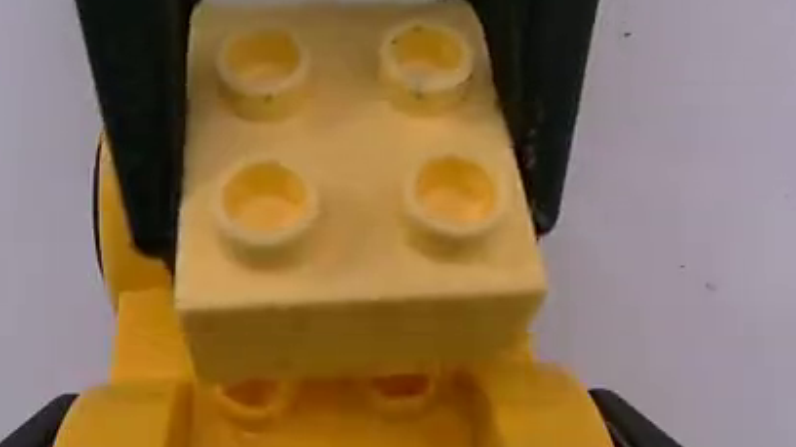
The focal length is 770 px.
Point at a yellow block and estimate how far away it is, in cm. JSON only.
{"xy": [358, 237], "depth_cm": 7.1}
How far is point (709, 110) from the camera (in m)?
0.150
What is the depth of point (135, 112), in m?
0.071
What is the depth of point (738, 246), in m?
0.130
